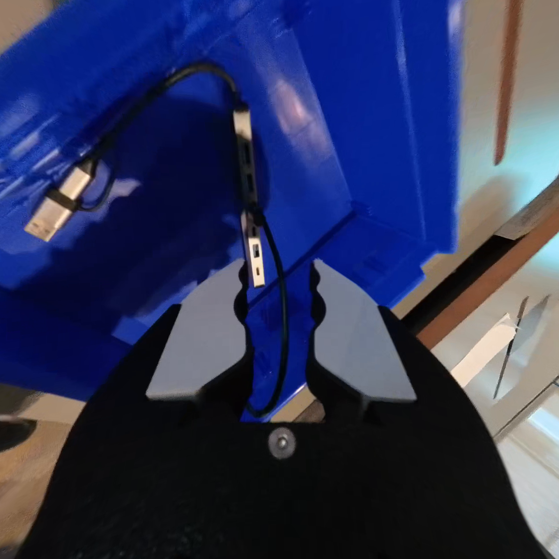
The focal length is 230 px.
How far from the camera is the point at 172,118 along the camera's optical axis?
0.154 m

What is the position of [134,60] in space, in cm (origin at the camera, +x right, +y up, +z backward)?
(-5.8, 8.9, -9.5)

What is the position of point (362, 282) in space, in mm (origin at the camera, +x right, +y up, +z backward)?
(77, -3, -217)

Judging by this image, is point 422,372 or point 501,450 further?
point 501,450

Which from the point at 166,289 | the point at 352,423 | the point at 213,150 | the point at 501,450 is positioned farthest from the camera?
the point at 501,450

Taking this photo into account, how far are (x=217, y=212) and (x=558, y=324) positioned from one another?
14.270 feet

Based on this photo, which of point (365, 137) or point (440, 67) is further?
point (365, 137)

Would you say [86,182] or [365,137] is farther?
[365,137]

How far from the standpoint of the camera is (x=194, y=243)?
0.200m

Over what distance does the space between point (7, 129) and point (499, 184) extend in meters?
0.526

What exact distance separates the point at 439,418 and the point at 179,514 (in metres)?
0.060

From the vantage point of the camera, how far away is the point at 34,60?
2.43 inches

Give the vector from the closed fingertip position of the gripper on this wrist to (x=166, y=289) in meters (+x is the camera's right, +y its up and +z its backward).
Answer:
(-0.101, -0.019, -0.065)

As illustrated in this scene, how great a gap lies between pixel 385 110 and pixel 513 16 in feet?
0.769

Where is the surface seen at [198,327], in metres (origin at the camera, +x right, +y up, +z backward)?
(-0.028, -0.017, -0.083)

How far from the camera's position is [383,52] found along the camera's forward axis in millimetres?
127

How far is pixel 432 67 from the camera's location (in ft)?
0.382

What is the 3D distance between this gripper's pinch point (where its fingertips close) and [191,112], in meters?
0.119

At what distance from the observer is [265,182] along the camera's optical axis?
0.659ft

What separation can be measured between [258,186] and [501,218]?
0.470 meters

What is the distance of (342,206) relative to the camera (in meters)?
0.248

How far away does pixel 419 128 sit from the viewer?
14.4cm

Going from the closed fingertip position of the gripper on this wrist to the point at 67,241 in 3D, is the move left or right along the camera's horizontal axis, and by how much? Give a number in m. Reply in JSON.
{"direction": "left", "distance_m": 0.145}

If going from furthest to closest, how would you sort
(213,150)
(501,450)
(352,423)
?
(501,450) → (213,150) → (352,423)

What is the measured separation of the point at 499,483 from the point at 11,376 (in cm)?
22.5

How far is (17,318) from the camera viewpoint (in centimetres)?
15.4

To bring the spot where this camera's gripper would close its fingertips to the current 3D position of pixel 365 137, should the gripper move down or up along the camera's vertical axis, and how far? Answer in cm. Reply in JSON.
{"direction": "up", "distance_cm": 9.8}
